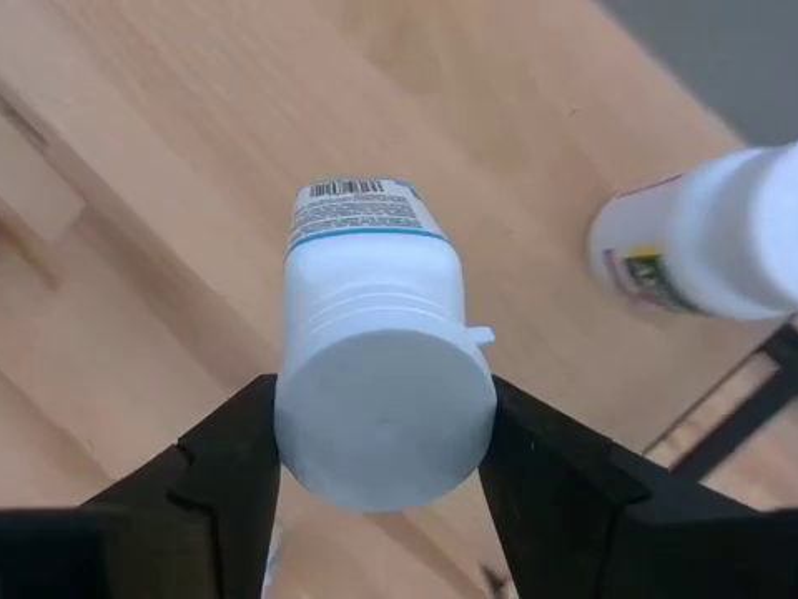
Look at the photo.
If I put my fingers on the right side of the white bottle at (732, 242), from the camera's view, are they between the white bottle at (732, 242) and the white round cap at (386, 388)?
No
Suppose a tracker confused the two and placed the white bottle at (732, 242) at the white round cap at (386, 388)'s location. In the image, is its error toward the left or right?
Left
When painting this scene from back to front, would the white round cap at (386, 388) be painted after the white bottle at (732, 242)?
Yes
First claim: the white bottle at (732, 242) is not nearer the camera than the white round cap at (386, 388). Second claim: the white round cap at (386, 388) is not nearer the camera than the white bottle at (732, 242). Which is accurate, the second claim or the first claim?
The first claim
